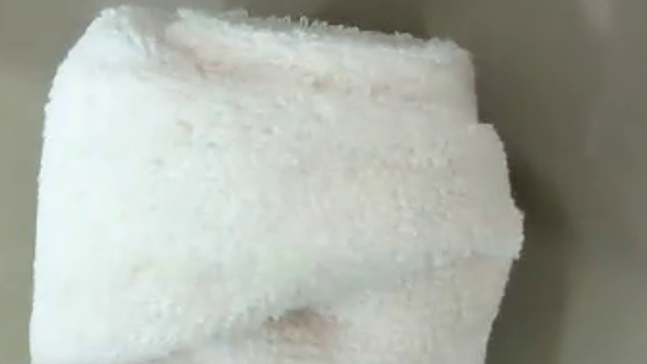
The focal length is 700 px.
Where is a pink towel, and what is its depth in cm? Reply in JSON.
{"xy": [274, 225], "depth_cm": 8.6}
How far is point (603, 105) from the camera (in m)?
0.122
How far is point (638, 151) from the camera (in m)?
0.121
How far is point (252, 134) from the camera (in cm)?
8.7
